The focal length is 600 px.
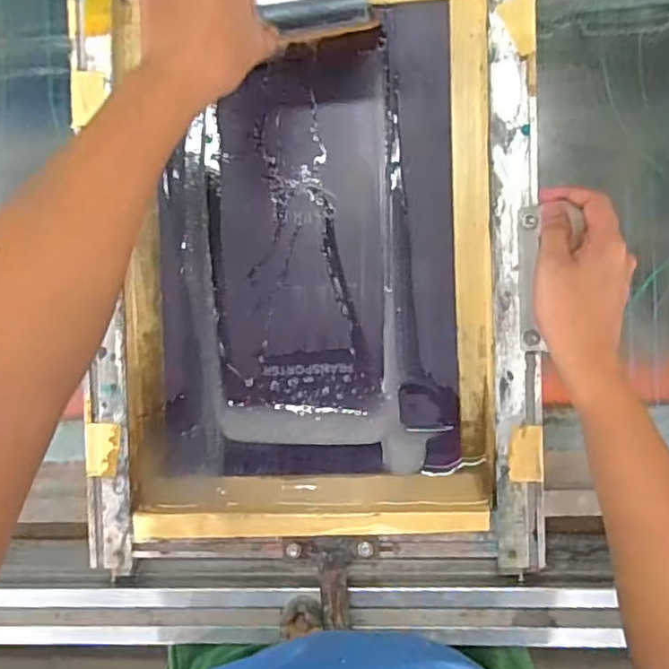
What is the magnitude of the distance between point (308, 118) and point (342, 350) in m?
0.21

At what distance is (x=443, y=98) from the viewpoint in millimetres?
520

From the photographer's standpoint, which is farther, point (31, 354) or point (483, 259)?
point (483, 259)

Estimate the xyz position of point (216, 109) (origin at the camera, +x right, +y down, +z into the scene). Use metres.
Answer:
(-0.105, -0.200, 0.532)

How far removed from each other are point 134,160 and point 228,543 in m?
0.35

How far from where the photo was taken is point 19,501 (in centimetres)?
26.4

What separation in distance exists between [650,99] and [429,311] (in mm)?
262

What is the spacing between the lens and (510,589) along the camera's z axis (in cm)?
51.3

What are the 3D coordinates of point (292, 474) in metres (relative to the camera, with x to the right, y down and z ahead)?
(-0.037, 0.127, 0.547)

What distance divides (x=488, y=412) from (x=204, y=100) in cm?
34.3

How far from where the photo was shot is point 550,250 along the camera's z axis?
43.4cm

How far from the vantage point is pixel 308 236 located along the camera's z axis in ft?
1.76

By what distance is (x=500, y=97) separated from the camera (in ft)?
1.61

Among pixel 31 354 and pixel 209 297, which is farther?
pixel 209 297

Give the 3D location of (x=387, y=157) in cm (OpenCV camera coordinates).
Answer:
(4.7, -15.6, 52.7)

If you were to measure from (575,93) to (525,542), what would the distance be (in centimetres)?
39.1

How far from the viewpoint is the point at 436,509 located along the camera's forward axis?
20.56 inches

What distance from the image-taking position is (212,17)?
1.255ft

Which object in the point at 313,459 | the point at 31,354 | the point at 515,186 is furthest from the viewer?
the point at 313,459

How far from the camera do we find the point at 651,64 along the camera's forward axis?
50.5 cm

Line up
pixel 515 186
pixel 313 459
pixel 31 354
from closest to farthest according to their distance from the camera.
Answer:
pixel 31 354 → pixel 515 186 → pixel 313 459

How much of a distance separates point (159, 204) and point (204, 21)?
20.1cm

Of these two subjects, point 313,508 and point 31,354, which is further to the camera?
point 313,508
